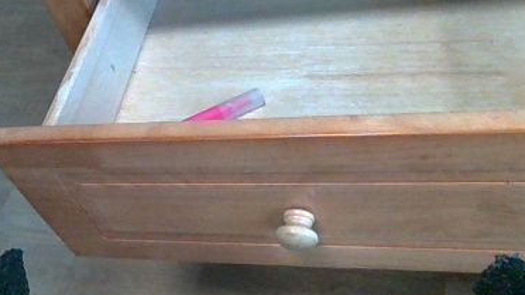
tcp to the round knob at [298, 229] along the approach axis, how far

17.0 cm

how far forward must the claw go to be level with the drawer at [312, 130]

16.1 cm

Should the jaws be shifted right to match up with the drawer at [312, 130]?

yes

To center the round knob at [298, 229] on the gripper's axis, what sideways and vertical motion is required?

right by 4.6 cm, down by 12.8 cm

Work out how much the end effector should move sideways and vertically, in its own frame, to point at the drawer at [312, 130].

right by 4.5 cm, down by 6.0 cm

